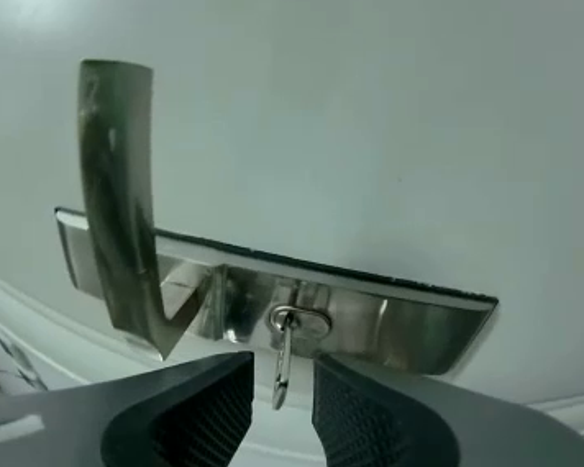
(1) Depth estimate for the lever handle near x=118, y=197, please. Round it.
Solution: 3 inches
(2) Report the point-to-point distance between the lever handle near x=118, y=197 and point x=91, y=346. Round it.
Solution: 8 inches
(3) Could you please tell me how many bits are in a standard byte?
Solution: Eight bits
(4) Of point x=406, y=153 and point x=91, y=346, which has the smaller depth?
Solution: point x=406, y=153
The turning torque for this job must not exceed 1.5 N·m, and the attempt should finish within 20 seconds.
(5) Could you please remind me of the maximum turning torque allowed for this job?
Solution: The maximum turning torque allowed is 1.5 N·m.
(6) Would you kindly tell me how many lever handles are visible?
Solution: One
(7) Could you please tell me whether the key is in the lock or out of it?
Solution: In the lock
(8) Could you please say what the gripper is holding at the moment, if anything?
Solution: Nothing
